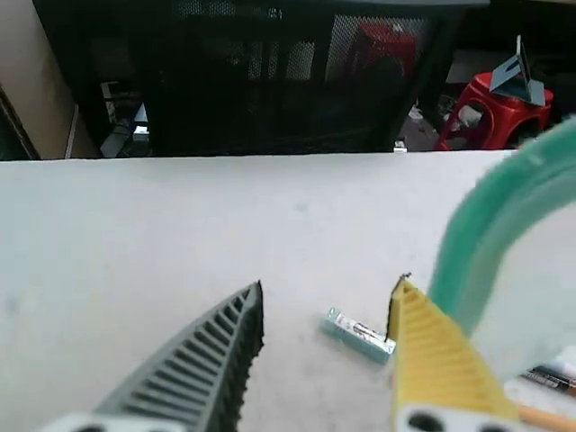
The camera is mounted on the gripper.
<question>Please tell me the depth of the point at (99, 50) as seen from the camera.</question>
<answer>Roughly 1482 mm from the viewpoint.</answer>
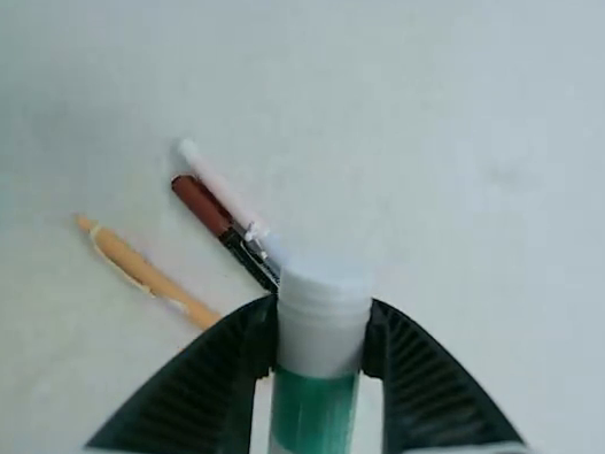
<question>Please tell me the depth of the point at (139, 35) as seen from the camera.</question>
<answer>Roughly 321 mm from the viewpoint.</answer>
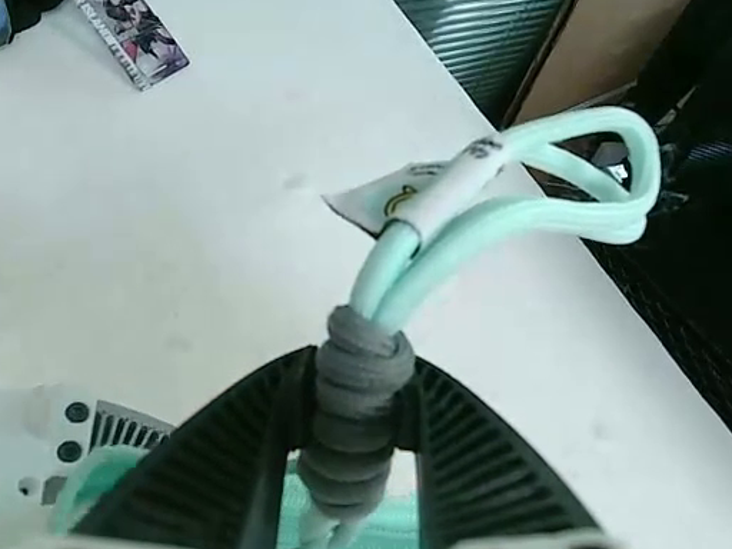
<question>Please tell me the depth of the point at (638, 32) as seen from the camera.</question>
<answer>Roughly 1230 mm from the viewpoint.</answer>
